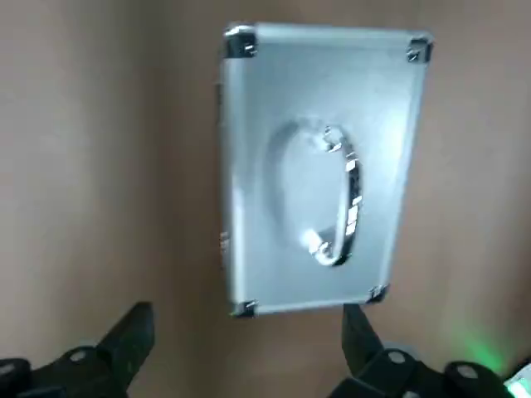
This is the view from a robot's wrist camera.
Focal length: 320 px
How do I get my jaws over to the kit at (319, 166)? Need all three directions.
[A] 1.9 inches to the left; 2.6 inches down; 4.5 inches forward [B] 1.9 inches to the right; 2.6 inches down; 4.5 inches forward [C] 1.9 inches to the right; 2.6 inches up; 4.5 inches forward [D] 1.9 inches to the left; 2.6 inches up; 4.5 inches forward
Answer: C
